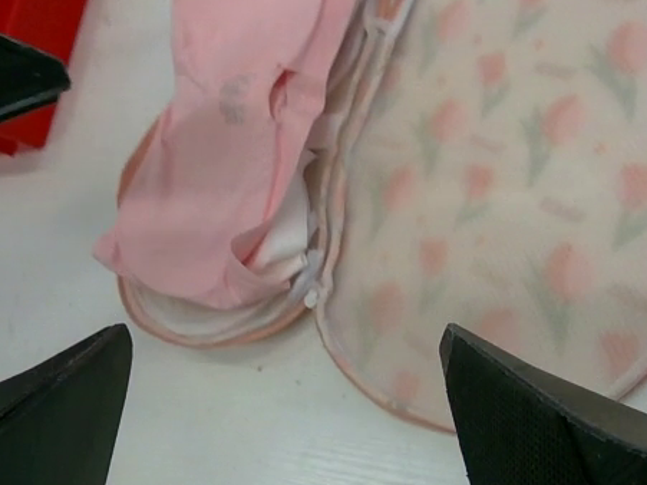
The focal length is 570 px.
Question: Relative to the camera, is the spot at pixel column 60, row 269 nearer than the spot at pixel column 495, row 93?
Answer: no

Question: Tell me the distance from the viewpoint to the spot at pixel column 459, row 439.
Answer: roughly 13.5 centimeters

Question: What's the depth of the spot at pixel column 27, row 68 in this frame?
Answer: roughly 22.2 centimeters

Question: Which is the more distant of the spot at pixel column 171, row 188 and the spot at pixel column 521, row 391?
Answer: the spot at pixel column 171, row 188

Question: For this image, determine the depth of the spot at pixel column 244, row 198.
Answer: roughly 34.5 centimeters

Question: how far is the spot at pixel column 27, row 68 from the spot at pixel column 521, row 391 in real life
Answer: roughly 22.0 centimeters

